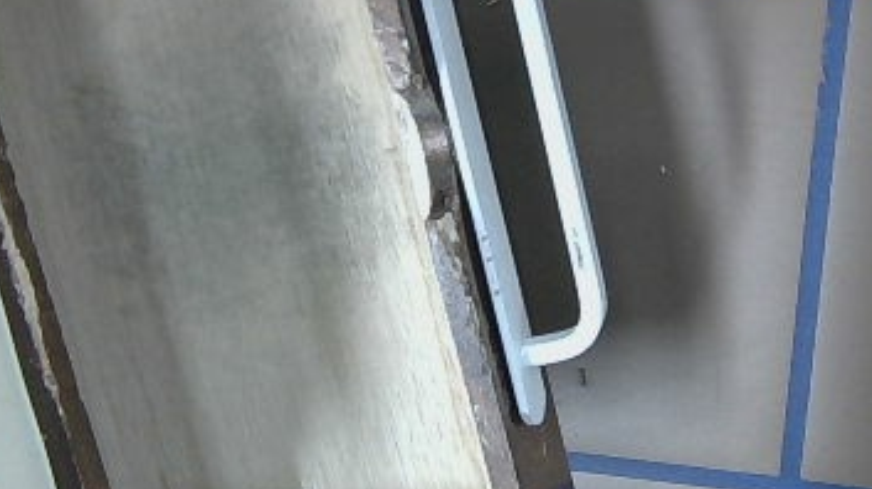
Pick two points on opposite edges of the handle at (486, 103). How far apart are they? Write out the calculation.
Real size ≈ 3.6 cm
Edges: (445, 113), (558, 87)
Apparent size = sqrt((558 - 445)^2 + (113 - 87)^2) = 116 px
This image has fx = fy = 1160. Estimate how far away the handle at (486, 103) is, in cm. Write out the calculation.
Distance = focal length * real size / apparent size = 1160 * 3.6 / 116 = 36.0 cm
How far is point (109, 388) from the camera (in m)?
0.448
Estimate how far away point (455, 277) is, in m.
0.347
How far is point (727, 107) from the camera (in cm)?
50.7
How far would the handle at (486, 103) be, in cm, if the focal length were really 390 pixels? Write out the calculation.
Distance = focal length * real size / apparent size = 390 * 3.6 / 116 = 12.1 cm
